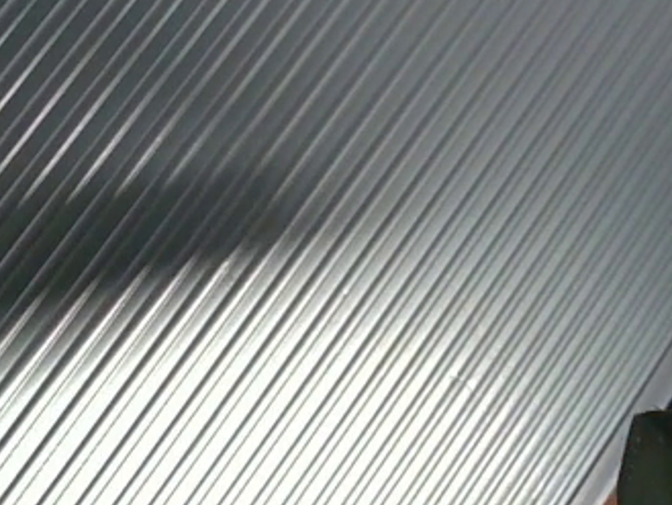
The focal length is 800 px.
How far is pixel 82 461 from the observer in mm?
122

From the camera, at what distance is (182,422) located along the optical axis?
5.12 inches

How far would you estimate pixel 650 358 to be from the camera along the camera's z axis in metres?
0.17

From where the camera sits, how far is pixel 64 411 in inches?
4.79

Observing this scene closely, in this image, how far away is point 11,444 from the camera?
0.390 feet

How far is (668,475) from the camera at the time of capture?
90mm

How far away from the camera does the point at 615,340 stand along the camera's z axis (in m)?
0.17

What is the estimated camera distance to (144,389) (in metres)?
0.13
